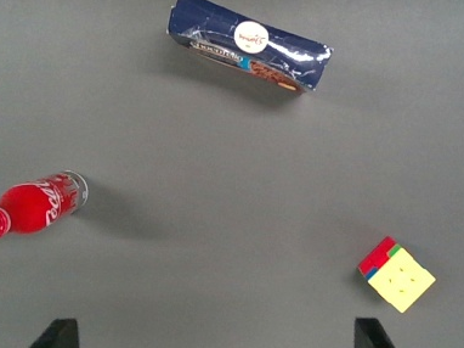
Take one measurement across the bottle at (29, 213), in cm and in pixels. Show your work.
Physical size: about 5.0 cm
Endpoints: (20, 184), (35, 231)
Size in pixels = sqrt((35 - 20)^2 + (231 - 184)^2) = 49 px
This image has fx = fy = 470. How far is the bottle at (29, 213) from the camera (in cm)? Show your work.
Distance = focal length * physical size / size in pixels = 470 * 5.0 / 49 = 48.0 cm
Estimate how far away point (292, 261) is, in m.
0.592
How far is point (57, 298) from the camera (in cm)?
60.0
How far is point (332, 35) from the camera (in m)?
0.561
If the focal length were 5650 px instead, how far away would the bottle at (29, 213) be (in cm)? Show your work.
Distance = focal length * physical size / size in pixels = 5650 * 5.0 / 49 = 576.5 cm
